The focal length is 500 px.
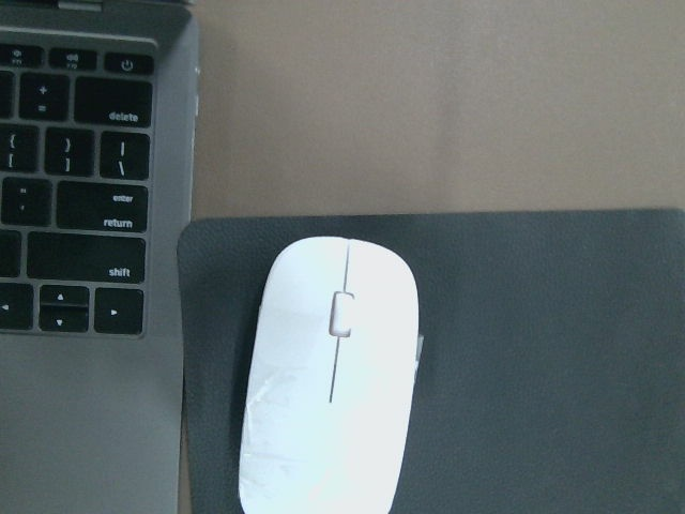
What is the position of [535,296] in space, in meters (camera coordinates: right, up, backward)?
(0.094, -0.018, -0.242)

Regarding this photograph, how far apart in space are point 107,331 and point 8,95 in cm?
10.8

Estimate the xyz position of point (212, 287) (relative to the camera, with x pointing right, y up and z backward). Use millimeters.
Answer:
(-60, -13, -231)

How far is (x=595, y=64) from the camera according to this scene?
0.773 ft

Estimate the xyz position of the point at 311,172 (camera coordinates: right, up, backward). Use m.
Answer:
(-0.014, 0.040, -0.232)

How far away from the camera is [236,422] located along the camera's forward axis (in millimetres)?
238

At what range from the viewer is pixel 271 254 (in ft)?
0.764

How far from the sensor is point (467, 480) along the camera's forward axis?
24.8 centimetres

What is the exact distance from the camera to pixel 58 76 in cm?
20.9

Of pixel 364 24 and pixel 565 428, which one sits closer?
pixel 364 24

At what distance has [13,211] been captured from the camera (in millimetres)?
211

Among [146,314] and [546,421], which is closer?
[146,314]

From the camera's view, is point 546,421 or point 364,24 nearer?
point 364,24

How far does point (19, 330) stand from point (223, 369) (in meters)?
0.090

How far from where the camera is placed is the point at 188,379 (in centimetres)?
23.2

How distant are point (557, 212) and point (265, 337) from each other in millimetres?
150

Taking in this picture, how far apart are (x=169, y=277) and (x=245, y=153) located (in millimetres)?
66

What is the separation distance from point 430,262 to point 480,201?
3.8 cm

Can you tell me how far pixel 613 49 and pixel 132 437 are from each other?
29.1cm

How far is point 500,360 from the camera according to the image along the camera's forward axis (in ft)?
0.800

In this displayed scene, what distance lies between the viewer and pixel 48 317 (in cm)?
21.9
